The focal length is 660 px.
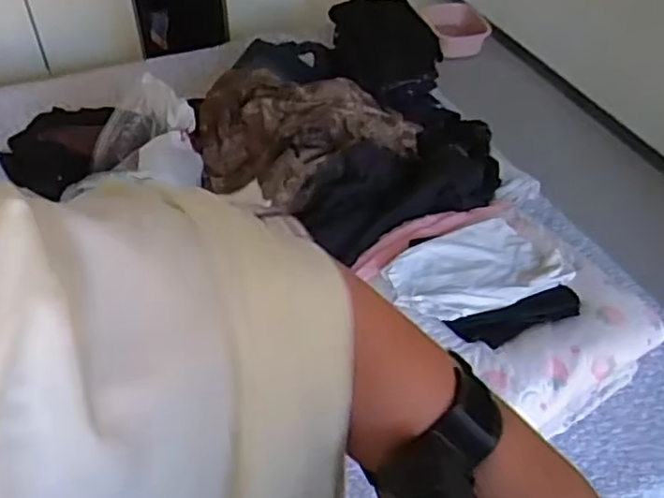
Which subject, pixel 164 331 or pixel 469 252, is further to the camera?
pixel 469 252

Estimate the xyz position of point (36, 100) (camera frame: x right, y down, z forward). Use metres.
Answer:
(-0.899, -0.451, 1.996)

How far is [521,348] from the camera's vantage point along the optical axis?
46.22 inches

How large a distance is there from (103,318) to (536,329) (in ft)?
3.518

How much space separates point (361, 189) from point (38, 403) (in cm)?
121.5

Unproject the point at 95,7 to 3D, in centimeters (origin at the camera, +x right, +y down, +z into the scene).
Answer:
(-85.6, -87.2, 237.5)

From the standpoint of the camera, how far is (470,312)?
120.8 centimetres

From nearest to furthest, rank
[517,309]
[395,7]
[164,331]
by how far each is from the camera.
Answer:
[164,331], [517,309], [395,7]

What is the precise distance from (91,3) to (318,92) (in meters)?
1.145

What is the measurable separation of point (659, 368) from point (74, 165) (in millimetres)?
1351

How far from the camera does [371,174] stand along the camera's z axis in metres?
1.526

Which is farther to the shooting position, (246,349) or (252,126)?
(252,126)

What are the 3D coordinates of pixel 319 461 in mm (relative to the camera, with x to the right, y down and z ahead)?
(-6, 101, 312)

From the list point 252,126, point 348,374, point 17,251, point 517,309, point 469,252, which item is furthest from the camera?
point 252,126

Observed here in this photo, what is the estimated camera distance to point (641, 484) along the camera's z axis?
118.2 centimetres

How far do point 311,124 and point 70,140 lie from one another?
0.564 metres

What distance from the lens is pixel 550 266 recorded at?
1337 mm

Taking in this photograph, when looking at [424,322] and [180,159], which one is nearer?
[424,322]

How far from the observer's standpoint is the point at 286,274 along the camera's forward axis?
294 millimetres

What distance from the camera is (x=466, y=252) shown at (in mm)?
1347

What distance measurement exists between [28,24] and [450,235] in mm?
1789

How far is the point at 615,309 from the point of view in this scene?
1.356 meters

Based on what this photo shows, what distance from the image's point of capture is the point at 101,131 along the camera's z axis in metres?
1.484
